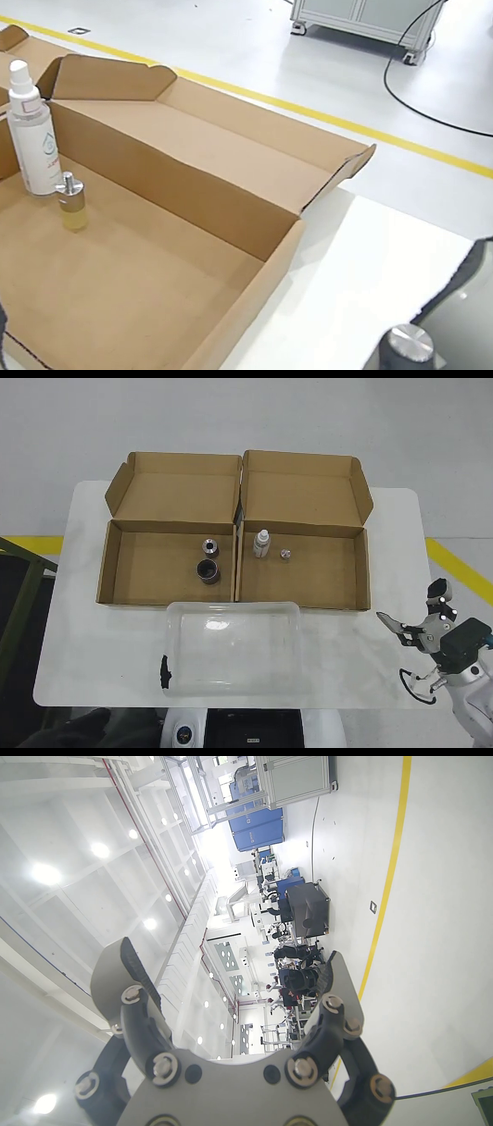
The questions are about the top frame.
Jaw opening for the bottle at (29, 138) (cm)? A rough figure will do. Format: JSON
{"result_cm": 4}

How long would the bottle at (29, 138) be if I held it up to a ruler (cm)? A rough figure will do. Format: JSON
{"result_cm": 14}

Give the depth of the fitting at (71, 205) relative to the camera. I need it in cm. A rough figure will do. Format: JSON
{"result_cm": 40}

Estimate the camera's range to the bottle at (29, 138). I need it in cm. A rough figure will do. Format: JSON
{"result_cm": 40}

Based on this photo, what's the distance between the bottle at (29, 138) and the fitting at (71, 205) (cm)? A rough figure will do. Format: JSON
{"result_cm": 8}

